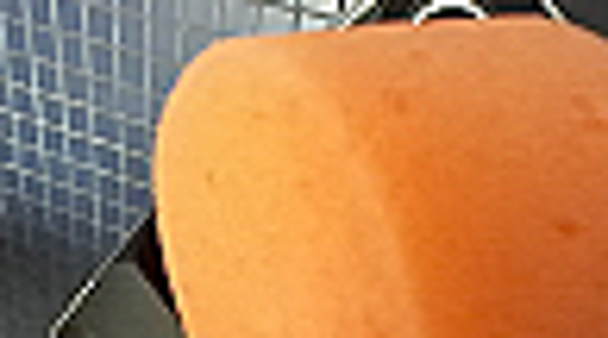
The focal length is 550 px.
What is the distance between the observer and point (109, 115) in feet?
2.77

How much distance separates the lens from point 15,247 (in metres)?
1.07

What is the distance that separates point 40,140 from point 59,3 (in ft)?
0.79

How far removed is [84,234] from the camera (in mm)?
976

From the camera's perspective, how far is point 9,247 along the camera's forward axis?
107.5 centimetres

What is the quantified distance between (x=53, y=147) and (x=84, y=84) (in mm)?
145

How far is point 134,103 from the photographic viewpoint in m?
0.82

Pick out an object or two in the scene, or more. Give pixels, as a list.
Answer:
- orange sponge [448, 253]

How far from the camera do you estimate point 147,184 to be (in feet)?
2.85

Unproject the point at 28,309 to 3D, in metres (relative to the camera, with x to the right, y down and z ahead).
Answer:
(-0.568, 0.292, 1.136)

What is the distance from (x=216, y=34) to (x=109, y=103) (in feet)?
0.75

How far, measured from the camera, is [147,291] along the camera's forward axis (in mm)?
544

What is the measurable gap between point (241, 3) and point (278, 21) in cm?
5.6

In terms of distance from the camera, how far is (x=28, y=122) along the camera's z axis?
3.019 feet

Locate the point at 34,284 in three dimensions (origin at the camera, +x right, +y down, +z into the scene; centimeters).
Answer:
(-53.2, 23.1, 109.4)
